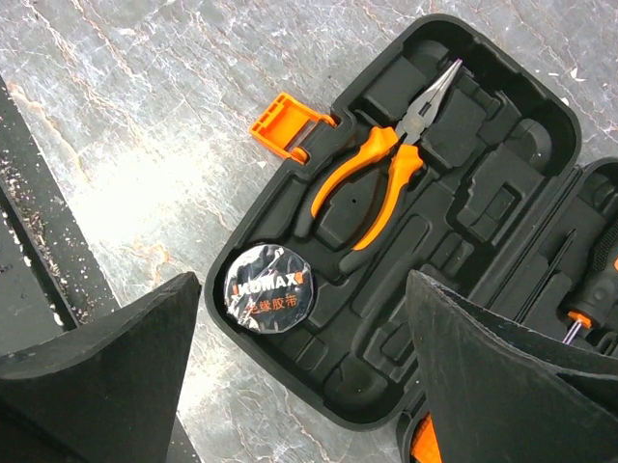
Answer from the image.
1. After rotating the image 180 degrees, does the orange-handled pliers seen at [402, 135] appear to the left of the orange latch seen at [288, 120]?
Yes.
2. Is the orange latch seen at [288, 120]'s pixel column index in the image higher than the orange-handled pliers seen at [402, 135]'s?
No.
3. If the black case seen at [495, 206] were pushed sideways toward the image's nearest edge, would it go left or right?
Right.
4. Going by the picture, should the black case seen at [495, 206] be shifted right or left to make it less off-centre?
Left.
